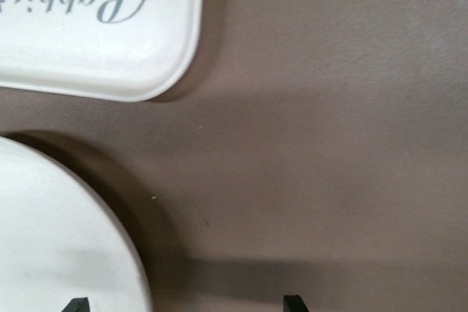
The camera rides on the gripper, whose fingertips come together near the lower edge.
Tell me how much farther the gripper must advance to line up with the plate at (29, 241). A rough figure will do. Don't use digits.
five centimetres

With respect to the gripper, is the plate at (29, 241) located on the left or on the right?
left

